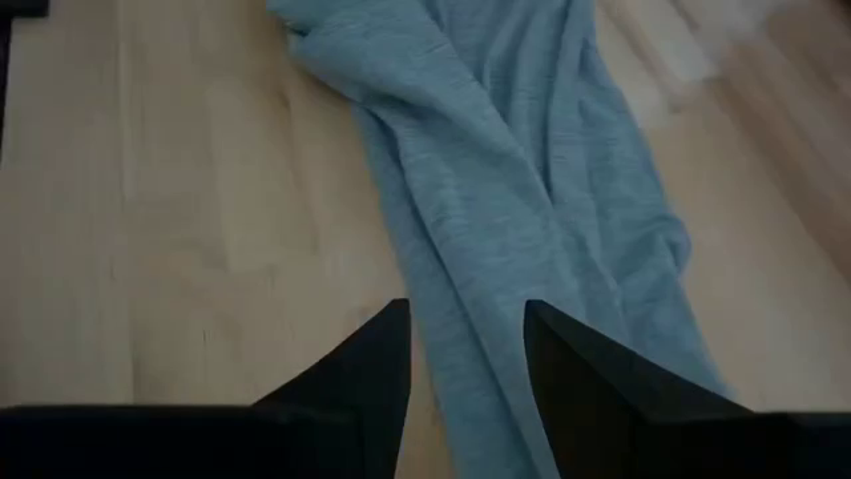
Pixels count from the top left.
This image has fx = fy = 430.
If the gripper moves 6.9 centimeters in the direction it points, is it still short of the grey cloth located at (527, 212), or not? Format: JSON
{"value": true}
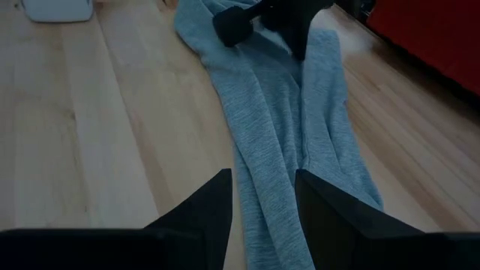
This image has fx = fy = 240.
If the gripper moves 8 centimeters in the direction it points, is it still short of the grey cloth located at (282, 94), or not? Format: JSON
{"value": true}
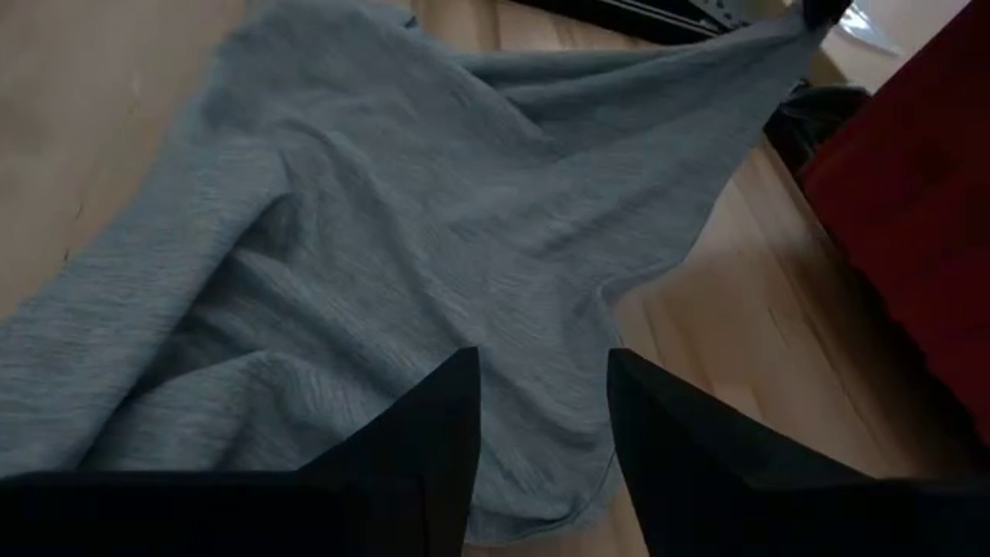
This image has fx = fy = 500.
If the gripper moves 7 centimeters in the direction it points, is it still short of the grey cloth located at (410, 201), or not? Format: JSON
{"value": true}
